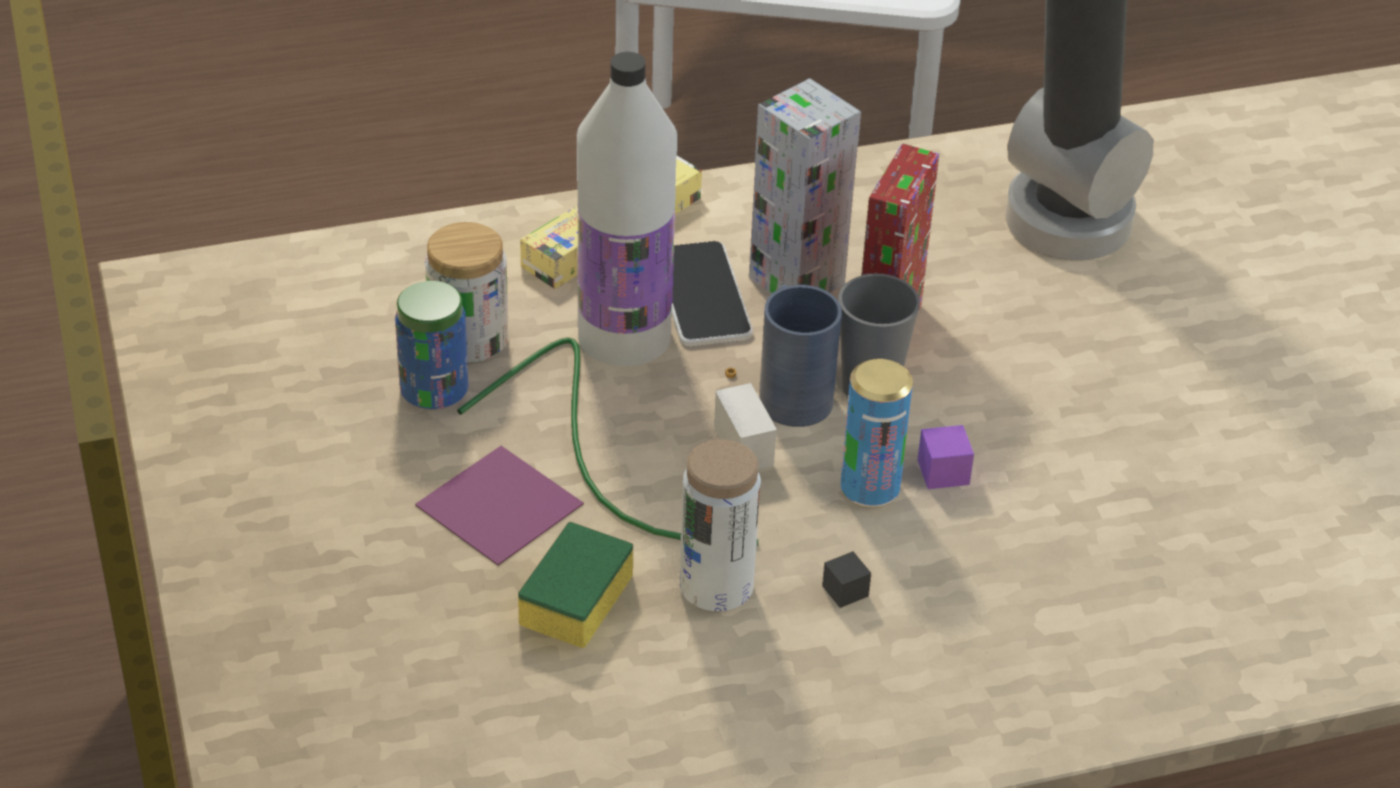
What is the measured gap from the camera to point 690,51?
3.742m

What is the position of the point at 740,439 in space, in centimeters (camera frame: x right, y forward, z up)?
(3.6, 216.7, -4.0)

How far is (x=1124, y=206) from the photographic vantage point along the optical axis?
2442 millimetres

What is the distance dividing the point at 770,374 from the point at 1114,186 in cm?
42.2

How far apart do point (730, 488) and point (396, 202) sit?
5.183 feet

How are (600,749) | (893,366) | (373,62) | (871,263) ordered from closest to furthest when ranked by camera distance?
(600,749), (893,366), (871,263), (373,62)

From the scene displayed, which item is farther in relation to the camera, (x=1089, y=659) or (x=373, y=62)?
(x=373, y=62)

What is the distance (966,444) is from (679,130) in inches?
59.19

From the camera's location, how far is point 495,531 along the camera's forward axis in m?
2.130

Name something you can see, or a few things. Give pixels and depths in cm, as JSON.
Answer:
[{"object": "cube", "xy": [945, 457], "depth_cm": 216.4}]

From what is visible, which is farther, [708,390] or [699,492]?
[708,390]

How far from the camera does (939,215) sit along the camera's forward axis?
8.133ft

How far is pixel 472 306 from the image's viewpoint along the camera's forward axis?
7.351ft

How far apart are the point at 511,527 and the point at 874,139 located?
159.1 cm

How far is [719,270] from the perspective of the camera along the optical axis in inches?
94.15

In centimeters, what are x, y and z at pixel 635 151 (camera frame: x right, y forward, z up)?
(-5.6, 213.8, 21.0)

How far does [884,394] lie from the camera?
2079 mm

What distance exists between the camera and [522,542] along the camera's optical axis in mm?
2121
